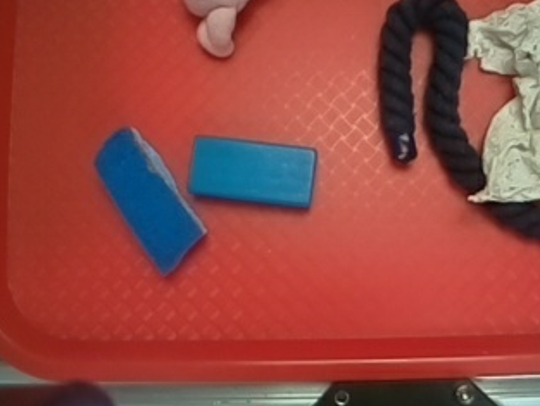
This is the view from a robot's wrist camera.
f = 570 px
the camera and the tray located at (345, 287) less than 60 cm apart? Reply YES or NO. YES
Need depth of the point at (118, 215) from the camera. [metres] The estimated depth of the point at (118, 215) from the camera is 0.306 m.
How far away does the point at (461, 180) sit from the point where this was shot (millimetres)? The camera sees the point at (461, 180) at a depth of 276 mm.
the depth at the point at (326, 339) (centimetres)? Along the camera's viewing axis, the point at (326, 339) is 28.3 cm out.
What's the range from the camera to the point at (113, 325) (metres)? From the lens, the point at (113, 325) is about 0.299 m away.
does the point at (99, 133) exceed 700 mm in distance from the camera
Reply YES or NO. NO
